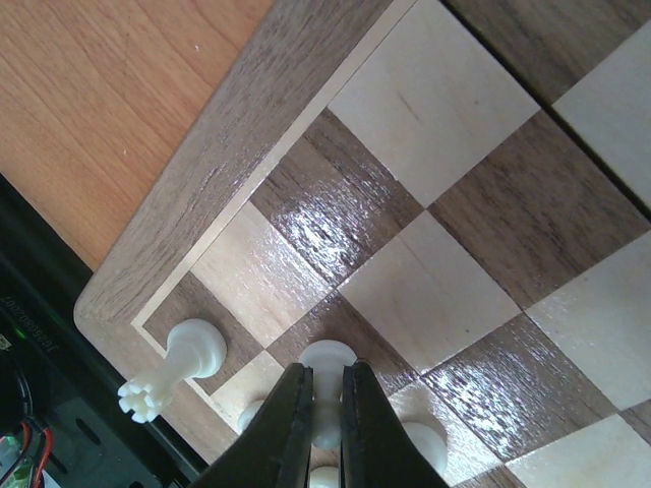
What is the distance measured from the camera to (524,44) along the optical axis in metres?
0.071

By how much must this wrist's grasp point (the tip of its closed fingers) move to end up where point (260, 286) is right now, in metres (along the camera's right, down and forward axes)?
(-0.018, -0.023, 0.010)

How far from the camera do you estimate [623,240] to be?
0.075m

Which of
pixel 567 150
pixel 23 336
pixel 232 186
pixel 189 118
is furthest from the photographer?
pixel 23 336

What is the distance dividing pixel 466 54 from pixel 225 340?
9.4 cm

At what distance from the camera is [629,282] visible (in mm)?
77

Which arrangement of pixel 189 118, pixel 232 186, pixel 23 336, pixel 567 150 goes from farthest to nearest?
pixel 23 336 > pixel 189 118 > pixel 232 186 > pixel 567 150

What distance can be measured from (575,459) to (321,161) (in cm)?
9.1

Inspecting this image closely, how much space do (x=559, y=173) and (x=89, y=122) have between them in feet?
0.472

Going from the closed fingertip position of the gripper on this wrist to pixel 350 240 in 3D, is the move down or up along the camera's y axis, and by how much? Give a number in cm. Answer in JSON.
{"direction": "up", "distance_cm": 3.5}

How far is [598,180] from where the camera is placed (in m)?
0.074

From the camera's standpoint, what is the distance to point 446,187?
0.083 m

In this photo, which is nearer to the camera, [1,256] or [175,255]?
[175,255]

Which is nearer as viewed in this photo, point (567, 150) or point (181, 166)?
point (567, 150)

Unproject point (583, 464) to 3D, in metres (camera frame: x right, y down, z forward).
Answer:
(0.060, 0.052, 0.092)

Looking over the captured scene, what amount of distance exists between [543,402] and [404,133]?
6.9 cm

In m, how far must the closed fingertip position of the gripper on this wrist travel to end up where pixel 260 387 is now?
0.031

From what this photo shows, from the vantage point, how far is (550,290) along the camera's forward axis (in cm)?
8.2

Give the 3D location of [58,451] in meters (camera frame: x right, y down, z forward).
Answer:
(-0.133, 0.104, 0.196)

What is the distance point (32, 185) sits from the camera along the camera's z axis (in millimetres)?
154

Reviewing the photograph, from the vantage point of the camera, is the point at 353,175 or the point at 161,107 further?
the point at 161,107

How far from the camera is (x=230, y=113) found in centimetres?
9.3

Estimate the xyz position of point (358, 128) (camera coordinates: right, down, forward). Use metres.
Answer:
(0.007, -0.024, 0.085)

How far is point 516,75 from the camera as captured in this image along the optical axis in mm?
73

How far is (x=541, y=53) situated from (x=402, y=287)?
54 millimetres

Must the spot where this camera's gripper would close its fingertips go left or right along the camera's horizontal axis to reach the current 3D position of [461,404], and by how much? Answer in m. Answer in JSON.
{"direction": "right", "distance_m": 0.032}
